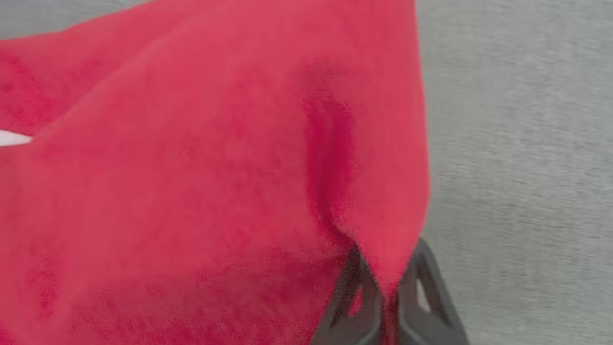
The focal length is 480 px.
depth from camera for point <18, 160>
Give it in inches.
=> Point <18, 160> appears at a camera distance of 7.6 inches.
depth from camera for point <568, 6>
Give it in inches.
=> Point <568, 6> appears at a camera distance of 8.6 inches.
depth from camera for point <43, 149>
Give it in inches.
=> Point <43, 149> appears at a camera distance of 7.5 inches.
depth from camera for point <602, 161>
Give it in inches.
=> Point <602, 161> appears at a camera distance of 8.3 inches.
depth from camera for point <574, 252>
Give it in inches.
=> Point <574, 252> appears at a camera distance of 8.0 inches.
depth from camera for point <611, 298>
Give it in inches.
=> Point <611, 298> appears at a camera distance of 7.7 inches.
